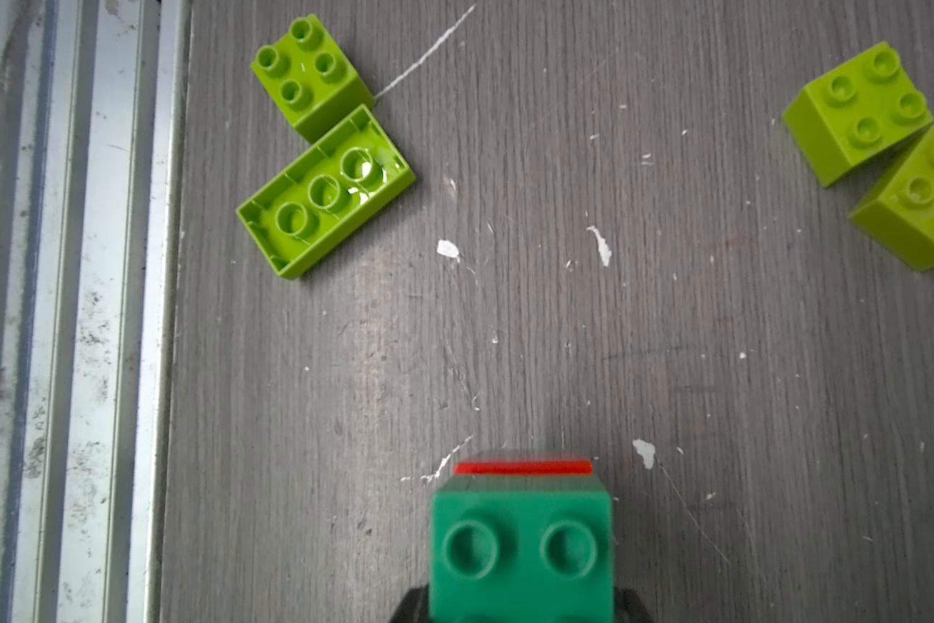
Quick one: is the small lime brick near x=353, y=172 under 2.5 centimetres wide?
Nope.
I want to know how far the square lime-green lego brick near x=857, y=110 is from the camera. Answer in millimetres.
About 165 millimetres.
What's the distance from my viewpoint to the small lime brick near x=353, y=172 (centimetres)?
Its depth is about 19.1 centimetres.
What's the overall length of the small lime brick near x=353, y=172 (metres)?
Roughly 0.064 metres at its longest.
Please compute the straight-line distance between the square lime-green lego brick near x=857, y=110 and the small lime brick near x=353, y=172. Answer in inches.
My estimate is 7.3 inches.
